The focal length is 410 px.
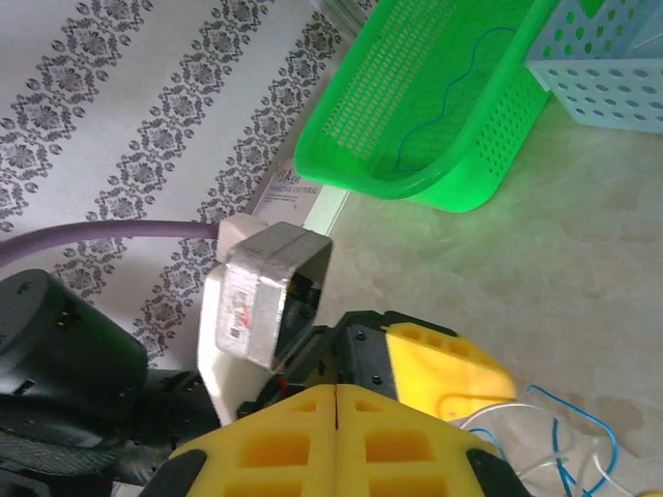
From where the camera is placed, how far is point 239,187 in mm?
692

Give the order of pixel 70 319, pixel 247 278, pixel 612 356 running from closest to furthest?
pixel 247 278 < pixel 70 319 < pixel 612 356

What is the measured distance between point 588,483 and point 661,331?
0.096 m

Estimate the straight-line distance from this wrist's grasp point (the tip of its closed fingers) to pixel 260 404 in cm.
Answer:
8.0

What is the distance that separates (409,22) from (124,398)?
52.1 cm

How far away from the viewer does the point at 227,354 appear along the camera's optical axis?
14.8cm

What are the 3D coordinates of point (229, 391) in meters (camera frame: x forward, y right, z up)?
(0.153, -0.039, -0.052)

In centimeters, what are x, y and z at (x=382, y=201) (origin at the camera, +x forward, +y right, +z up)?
(48.3, 6.0, 6.1)

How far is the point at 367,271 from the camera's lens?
44.7 cm

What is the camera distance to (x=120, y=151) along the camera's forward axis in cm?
58.5

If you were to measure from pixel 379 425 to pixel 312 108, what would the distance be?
726 mm

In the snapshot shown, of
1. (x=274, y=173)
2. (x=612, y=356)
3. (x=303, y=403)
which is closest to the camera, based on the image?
(x=303, y=403)

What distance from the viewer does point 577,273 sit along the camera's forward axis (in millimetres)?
282

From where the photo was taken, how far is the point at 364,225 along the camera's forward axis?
49.0cm

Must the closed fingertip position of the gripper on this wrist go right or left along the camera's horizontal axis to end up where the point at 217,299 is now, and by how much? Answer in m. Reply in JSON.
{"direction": "left", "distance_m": 0.038}

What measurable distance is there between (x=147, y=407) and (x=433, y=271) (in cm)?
26.9

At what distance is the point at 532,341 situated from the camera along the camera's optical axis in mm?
284

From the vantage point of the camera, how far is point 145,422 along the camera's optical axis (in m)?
0.181

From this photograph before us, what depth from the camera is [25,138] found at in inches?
20.58

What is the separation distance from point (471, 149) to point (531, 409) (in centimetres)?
18.8

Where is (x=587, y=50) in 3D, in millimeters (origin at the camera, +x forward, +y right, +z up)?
(317, 201, 159)

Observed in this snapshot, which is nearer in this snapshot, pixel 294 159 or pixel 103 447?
pixel 103 447

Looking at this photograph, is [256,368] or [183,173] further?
[183,173]

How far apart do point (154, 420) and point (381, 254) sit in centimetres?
30.2

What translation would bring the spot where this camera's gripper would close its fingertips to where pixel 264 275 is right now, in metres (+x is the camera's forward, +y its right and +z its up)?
(0.032, -0.021, 0.028)

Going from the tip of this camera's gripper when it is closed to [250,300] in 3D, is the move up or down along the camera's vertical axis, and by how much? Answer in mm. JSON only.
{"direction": "up", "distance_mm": 20}
